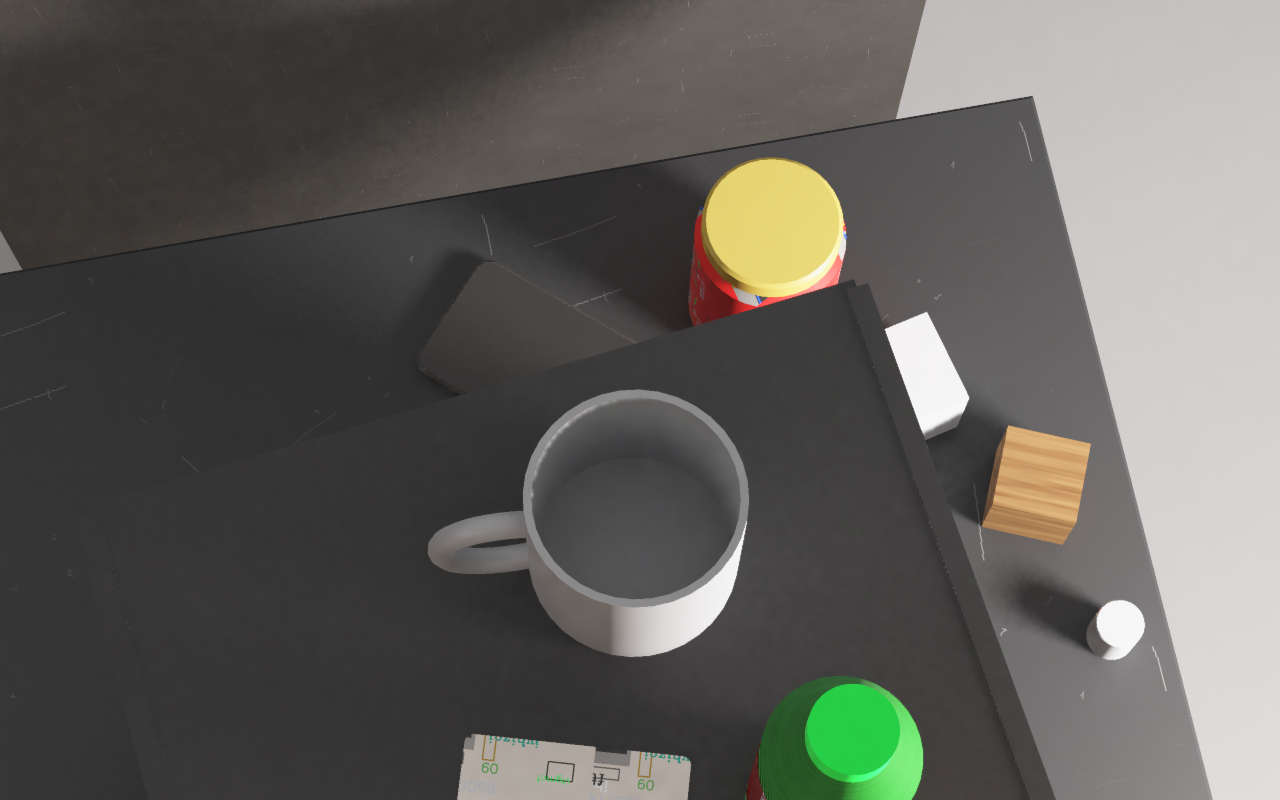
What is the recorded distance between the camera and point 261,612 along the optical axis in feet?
3.490

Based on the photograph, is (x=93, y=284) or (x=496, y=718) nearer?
(x=496, y=718)

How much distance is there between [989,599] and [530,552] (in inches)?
17.60

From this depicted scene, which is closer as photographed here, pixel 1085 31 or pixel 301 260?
pixel 301 260

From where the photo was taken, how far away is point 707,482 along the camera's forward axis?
42.01 inches

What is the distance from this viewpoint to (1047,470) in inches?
54.46

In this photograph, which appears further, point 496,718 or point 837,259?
point 837,259

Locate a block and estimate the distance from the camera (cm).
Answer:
[1036, 485], 138.1 cm

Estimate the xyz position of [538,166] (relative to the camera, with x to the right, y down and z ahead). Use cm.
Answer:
(-7.0, -16.2, 192.2)

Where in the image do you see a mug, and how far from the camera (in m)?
(620, 523), 1.072 m

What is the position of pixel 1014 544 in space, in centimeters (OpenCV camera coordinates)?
(19.1, 7.4, 141.5)

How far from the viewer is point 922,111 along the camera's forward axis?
245.1 centimetres

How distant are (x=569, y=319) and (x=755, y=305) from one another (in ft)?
0.432

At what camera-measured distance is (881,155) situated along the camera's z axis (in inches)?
58.26

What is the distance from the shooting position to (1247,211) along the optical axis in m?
2.426

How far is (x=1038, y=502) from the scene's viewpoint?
137.8 cm

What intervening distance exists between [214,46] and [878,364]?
2.244ft

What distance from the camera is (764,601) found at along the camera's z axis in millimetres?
1068

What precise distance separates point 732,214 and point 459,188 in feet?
2.032
